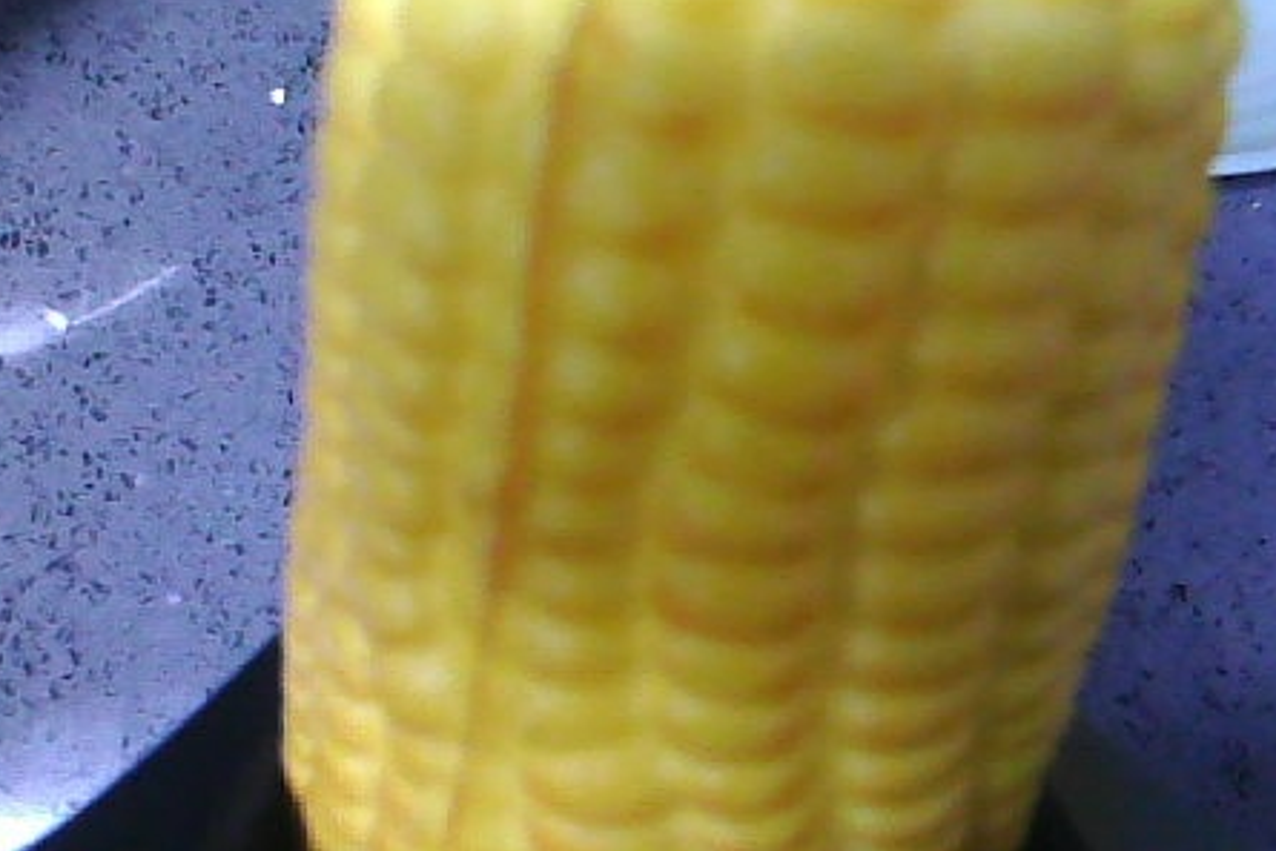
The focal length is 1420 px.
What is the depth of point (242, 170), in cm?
25.2
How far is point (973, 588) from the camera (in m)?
0.07
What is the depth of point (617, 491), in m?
0.07
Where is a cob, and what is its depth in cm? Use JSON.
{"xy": [787, 44], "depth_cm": 6.2}
